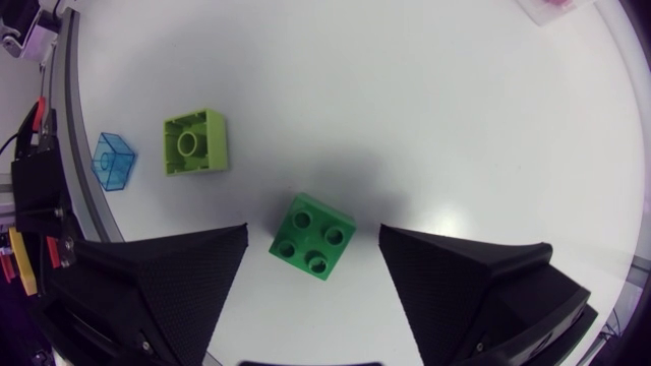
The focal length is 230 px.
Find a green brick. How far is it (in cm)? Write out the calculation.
Location: (317, 229)
Endpoints: (282, 221), (342, 251)
Apparent size = √((342 - 282)² + (251 - 221)²) = 67 px
True size ≈ 3.1 cm
Distance = focal length · true size / apparent size = 230 · 3.1 / 67 = 10.6 cm
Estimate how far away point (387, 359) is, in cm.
12.0
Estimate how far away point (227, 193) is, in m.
0.13
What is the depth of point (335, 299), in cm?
12.3
